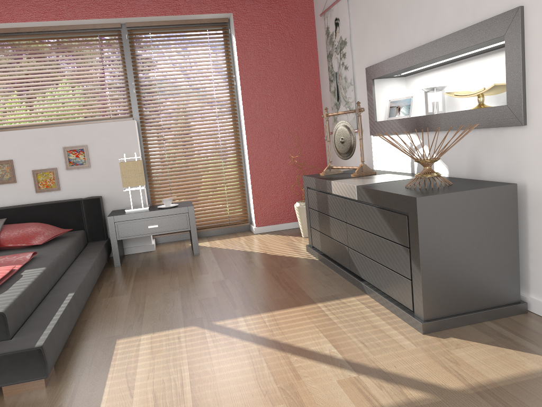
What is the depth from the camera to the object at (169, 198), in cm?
403.7
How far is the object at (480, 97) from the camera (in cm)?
255.2
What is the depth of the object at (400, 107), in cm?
339.1
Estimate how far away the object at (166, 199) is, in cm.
401.4
